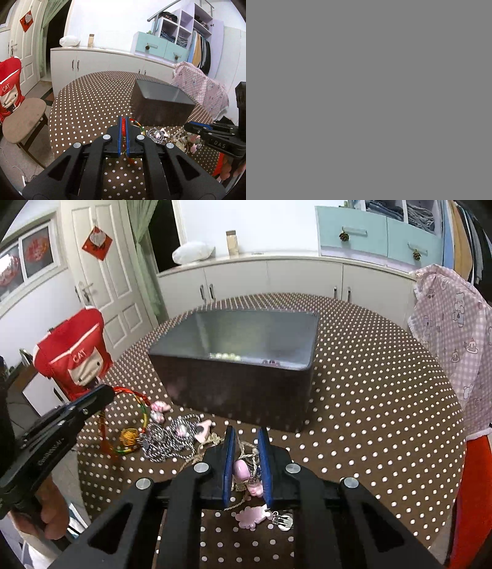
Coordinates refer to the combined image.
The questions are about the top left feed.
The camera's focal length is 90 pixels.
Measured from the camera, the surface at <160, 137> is 15.9 centimeters away.
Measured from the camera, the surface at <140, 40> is 91.9 centimeters away.
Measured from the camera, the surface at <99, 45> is 125.0 centimeters away.
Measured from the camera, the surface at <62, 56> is 85.5 centimeters away.
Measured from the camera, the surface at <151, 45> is 95.7 centimeters away.
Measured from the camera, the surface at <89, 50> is 86.5 centimeters away.
